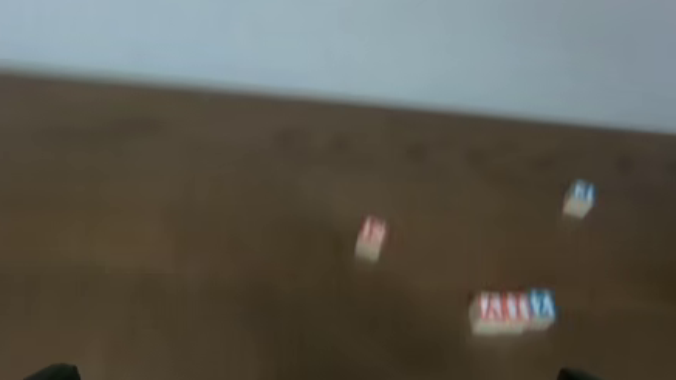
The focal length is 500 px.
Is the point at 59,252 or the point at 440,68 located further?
the point at 440,68

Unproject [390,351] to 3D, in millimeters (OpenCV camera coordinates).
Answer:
(57, 179, 550)

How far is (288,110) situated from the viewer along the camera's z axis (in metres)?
0.790

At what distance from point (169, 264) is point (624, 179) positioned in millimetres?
671

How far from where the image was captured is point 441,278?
24.44 inches

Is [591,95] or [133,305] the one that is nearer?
[133,305]

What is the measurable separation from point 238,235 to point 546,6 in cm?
54.5

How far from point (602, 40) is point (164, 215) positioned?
68.8 cm

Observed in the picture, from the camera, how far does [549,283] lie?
638 mm

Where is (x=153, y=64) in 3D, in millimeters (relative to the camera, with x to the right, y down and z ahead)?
(-305, -208, 823)

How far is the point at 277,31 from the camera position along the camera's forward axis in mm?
779

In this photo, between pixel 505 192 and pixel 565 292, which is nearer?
pixel 565 292

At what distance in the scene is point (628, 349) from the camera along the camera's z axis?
0.590 metres

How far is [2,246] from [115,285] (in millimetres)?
149

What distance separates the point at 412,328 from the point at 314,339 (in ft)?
0.371

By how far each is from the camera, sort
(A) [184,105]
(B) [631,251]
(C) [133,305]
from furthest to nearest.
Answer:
1. (A) [184,105]
2. (B) [631,251]
3. (C) [133,305]

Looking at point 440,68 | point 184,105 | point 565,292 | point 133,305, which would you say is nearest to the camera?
point 133,305

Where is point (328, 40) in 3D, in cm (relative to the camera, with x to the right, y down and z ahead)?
(-1.6, -23.0, 78.9)

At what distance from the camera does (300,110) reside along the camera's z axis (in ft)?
2.602

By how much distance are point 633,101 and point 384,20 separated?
17.57 inches

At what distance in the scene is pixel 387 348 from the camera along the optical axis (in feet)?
1.808

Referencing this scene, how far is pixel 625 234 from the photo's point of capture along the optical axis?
0.708 meters

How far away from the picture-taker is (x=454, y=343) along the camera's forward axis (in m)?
0.566
